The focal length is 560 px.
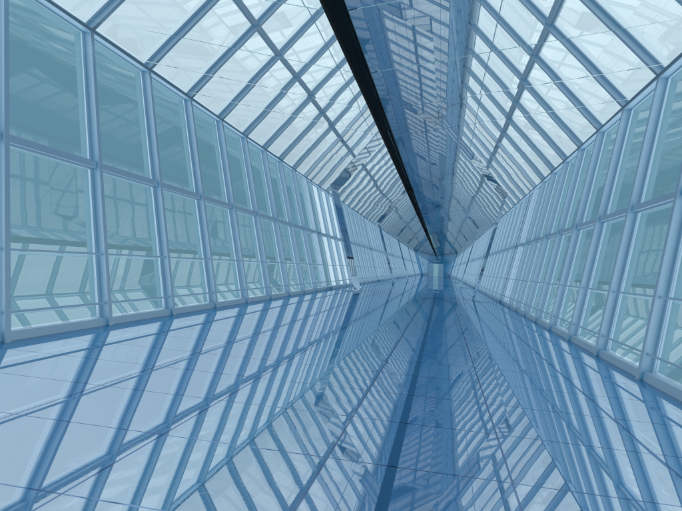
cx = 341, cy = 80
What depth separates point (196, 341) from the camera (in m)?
7.00

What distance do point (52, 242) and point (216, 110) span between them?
3094cm

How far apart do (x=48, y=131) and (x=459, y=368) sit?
42.9 meters

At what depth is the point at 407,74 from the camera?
798 centimetres

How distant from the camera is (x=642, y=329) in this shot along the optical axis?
2101 cm

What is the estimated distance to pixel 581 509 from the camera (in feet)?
8.98

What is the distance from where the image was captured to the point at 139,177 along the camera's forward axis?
32.4 ft

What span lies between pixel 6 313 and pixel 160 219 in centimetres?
424

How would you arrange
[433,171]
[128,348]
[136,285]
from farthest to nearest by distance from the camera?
[136,285] → [433,171] → [128,348]

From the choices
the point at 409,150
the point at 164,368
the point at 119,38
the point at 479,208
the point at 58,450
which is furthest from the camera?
the point at 479,208

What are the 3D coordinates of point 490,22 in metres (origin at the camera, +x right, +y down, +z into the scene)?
(1.75, -0.67, 6.62)

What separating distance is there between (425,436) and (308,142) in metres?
11.2

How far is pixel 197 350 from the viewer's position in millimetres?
6341

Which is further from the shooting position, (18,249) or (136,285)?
(136,285)

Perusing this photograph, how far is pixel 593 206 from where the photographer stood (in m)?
24.1

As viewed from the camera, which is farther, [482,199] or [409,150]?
[482,199]

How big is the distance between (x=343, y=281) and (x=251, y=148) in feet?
48.7

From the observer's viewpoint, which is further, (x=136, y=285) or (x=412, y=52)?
(x=136, y=285)

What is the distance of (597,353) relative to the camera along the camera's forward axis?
8489 mm

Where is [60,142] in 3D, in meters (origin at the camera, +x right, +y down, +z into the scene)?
(-20.60, 4.57, 41.47)

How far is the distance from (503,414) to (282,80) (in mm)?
5884

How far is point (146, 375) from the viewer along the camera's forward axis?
4921mm

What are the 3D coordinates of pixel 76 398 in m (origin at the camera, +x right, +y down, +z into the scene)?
(-1.89, 2.27, 4.02)
